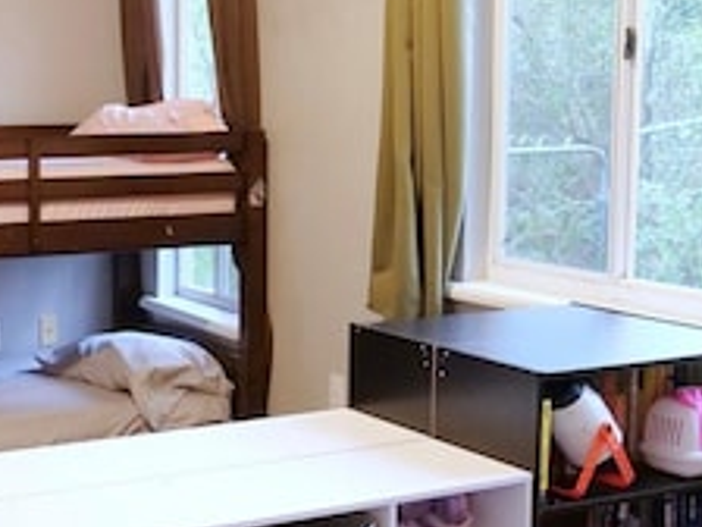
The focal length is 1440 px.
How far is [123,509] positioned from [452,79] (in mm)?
1587

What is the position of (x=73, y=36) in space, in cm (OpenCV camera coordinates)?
(-100, -83, 512)

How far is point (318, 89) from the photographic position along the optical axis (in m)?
4.13

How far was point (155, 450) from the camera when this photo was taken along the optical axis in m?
2.60

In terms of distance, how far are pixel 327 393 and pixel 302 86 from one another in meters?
0.90

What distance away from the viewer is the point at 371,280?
372 cm

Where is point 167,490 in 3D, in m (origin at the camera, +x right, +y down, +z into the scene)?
(-0.30, 0.38, 2.36)

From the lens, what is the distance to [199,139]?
4.24 meters

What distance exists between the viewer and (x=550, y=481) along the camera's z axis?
2.69 metres

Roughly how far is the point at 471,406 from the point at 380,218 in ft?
3.48

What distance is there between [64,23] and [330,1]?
1433 millimetres

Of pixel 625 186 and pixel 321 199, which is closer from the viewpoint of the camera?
pixel 625 186

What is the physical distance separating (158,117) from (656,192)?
5.42 ft

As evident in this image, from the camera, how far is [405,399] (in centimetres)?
282

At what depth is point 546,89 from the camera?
140 inches

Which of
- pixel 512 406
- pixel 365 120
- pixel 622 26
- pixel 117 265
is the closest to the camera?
pixel 512 406

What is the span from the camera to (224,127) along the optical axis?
4.38 metres

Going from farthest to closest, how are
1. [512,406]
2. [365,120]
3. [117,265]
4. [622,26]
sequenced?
[117,265] > [365,120] > [622,26] > [512,406]

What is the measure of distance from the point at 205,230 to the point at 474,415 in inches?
70.3

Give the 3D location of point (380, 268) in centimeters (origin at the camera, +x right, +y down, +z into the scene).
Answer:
(7, 1, 365)

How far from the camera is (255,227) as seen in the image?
4.37 meters

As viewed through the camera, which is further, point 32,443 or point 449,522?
point 32,443

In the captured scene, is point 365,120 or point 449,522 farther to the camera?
point 365,120
